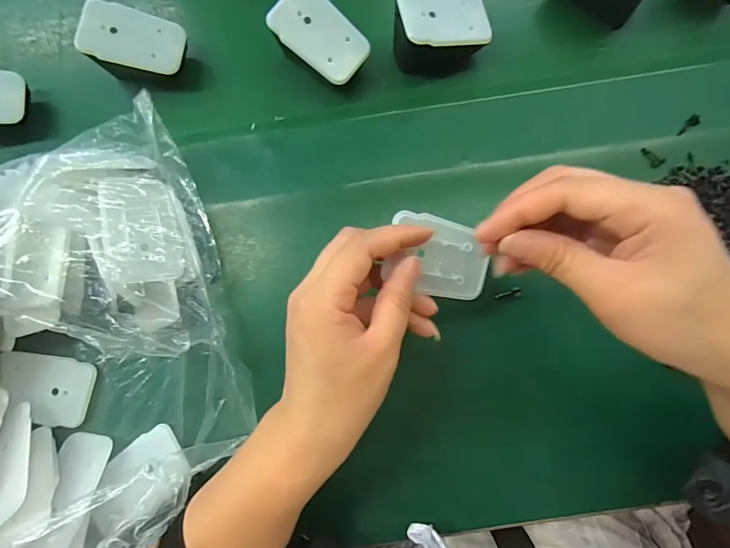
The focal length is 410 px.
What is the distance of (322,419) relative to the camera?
0.194 meters

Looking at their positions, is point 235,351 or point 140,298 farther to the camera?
point 235,351

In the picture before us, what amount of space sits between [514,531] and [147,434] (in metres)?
0.262

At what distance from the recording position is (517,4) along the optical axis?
323 mm

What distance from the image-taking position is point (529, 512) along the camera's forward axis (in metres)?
0.276

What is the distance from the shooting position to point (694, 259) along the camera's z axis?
0.162m

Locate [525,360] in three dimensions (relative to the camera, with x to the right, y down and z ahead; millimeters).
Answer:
(116, 62, 294)

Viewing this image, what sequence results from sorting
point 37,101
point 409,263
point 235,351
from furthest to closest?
point 37,101 → point 235,351 → point 409,263

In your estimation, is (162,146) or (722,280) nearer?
(722,280)

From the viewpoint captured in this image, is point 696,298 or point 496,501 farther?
point 496,501

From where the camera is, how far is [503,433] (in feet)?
0.964

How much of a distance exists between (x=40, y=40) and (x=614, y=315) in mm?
445

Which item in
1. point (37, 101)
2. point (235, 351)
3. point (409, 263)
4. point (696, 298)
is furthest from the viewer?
point (37, 101)

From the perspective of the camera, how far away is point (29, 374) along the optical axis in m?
0.271

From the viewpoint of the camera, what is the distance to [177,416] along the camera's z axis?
27.8 cm

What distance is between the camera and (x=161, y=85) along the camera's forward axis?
317 millimetres

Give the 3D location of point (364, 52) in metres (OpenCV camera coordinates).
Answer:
(0.000, -0.161, 0.296)

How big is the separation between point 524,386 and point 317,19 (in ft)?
0.985

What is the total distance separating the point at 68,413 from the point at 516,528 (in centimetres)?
31.8

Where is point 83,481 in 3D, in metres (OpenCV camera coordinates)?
(-0.185, 0.136, 0.268)

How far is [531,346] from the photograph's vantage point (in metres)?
0.291

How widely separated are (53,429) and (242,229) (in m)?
0.183

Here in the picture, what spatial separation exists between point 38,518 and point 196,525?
104 mm
